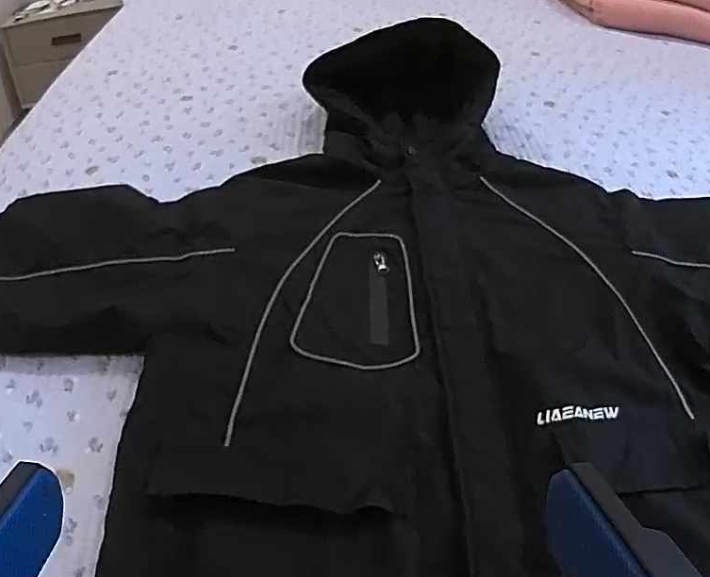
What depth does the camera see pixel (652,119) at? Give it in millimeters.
approximately 913 millimeters
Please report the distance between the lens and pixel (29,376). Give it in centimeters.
approximately 46.4 centimeters
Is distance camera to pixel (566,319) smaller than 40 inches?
yes
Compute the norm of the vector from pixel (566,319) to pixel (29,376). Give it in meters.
approximately 0.492 meters
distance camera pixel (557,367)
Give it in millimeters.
approximately 464 millimeters
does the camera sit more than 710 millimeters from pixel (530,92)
yes
